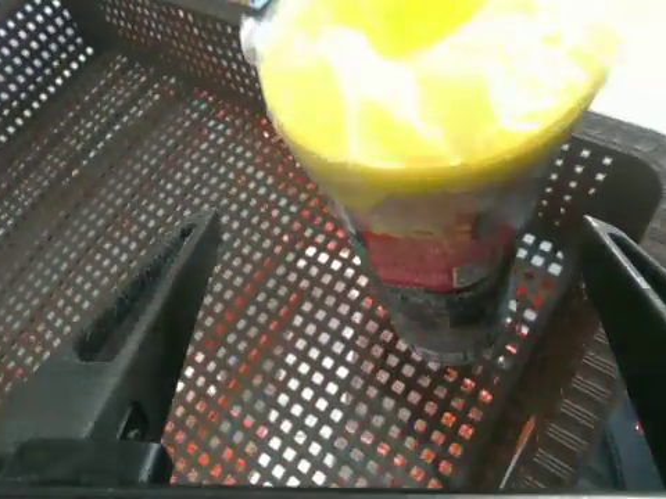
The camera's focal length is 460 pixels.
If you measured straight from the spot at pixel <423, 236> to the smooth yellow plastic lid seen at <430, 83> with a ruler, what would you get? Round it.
0.03 metres.
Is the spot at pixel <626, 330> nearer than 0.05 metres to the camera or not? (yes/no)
No.
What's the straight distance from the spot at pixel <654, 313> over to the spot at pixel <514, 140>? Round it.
0.05 metres.
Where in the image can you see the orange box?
This image doesn't seem to have an orange box in it.
